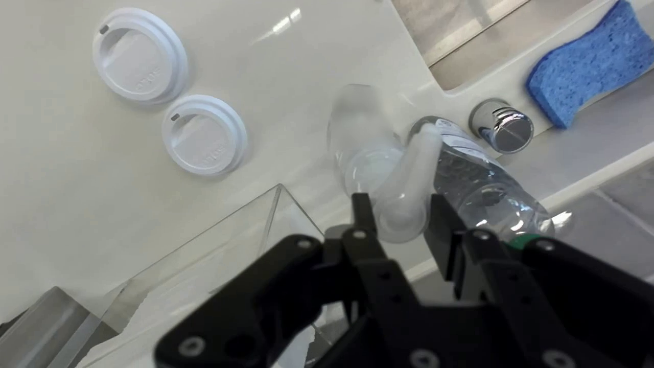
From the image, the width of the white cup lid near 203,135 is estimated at 3.4 inches.
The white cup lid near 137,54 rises 0.7 inches from the work surface.
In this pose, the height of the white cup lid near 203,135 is 0.7 inches.
